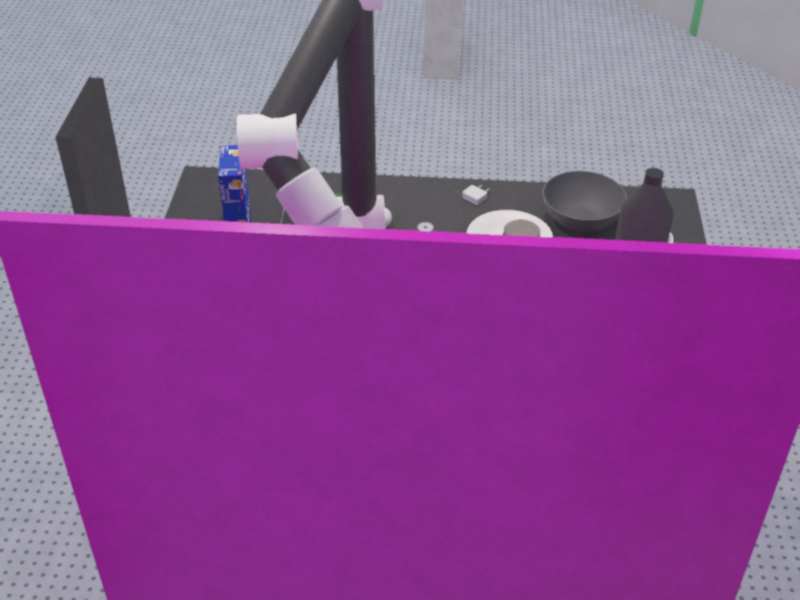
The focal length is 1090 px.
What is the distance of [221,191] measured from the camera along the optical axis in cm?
201.4

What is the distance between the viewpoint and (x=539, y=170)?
3.961 meters

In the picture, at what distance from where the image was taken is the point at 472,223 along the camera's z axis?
2.152m

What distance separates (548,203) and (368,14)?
2.099 feet

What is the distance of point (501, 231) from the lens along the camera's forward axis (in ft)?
7.093

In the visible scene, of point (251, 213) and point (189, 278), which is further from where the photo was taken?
point (251, 213)

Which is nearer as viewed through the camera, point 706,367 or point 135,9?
point 706,367

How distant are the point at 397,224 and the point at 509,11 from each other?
2975 mm

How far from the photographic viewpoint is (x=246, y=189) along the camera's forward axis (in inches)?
82.23

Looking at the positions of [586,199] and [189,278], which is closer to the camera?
[189,278]

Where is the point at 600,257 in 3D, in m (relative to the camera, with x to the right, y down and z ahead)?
(0.253, -0.054, 1.376)

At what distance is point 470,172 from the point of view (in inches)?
155.53

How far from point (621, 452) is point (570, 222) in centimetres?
62.3

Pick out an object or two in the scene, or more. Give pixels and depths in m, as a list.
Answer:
- bowl (583,200): 2.227 m

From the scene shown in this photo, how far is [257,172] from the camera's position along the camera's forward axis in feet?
7.604

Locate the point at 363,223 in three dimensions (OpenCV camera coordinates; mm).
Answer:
(-62, -131, 1867)

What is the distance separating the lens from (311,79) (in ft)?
5.219

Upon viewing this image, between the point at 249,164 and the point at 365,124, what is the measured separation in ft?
0.836
